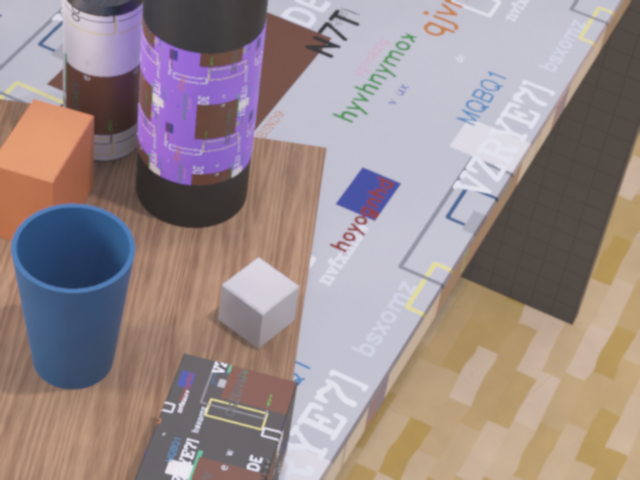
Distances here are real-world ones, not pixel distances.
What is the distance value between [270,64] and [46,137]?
0.763 feet

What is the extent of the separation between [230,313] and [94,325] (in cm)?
11.1

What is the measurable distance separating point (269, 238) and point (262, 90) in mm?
151

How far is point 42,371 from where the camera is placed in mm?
978

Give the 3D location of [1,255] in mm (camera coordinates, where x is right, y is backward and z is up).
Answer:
(-205, -1052, -10)

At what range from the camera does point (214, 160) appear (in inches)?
41.17

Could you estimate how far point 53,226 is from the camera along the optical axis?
95.6 centimetres

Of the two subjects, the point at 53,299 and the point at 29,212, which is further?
the point at 29,212

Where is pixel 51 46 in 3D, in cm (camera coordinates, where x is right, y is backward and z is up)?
(-19.7, -120.2, 14.2)

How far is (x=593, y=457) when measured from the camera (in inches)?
72.69

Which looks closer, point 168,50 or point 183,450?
point 183,450

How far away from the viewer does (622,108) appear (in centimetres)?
174.6

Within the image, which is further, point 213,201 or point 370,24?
point 370,24

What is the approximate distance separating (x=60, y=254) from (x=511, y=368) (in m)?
1.036

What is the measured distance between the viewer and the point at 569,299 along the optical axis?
1.958 metres

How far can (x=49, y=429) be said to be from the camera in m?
0.961

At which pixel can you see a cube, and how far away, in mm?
(258, 302), 1002 mm

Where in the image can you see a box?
[45,163]

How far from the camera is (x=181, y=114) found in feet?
3.334
